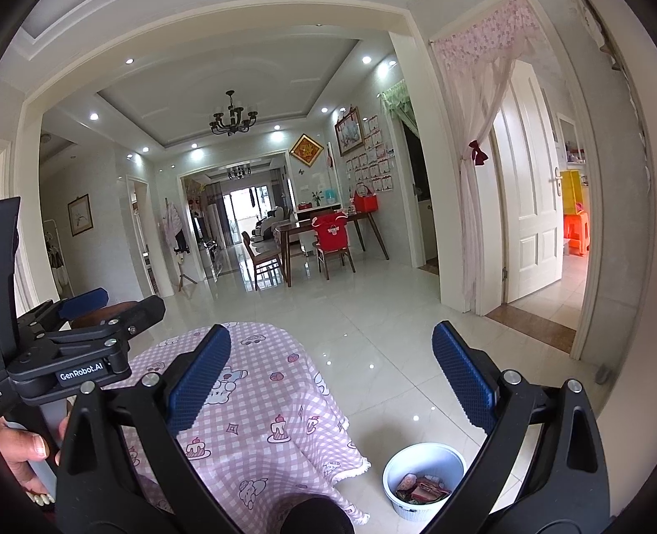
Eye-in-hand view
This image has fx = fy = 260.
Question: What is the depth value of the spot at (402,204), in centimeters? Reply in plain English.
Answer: The distance between the lens and the spot at (402,204) is 291.9 centimeters.

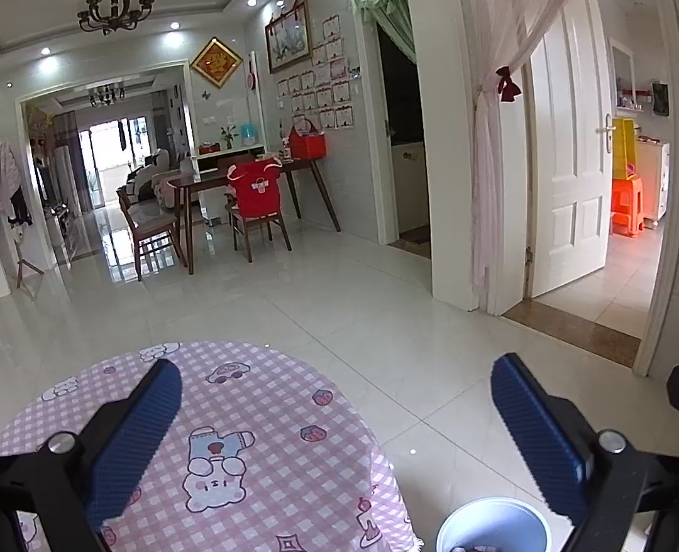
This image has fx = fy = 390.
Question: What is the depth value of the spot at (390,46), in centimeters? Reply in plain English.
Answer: The distance between the lens and the spot at (390,46) is 256.0 centimeters.

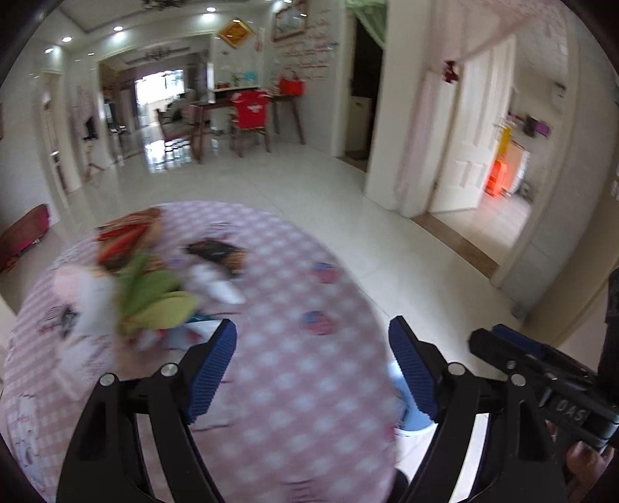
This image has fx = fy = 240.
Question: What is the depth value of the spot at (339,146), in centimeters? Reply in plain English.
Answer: The distance between the lens and the spot at (339,146) is 264.3 centimeters.

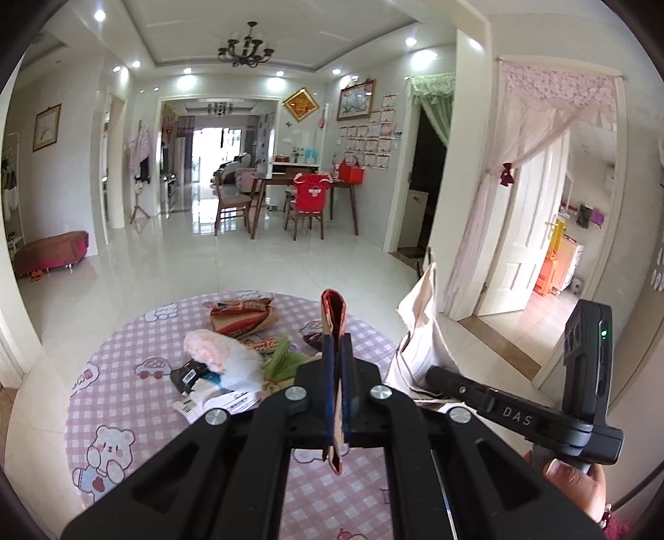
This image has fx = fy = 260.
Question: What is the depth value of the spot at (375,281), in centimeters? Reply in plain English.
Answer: The distance between the lens and the spot at (375,281) is 231.5 centimeters.

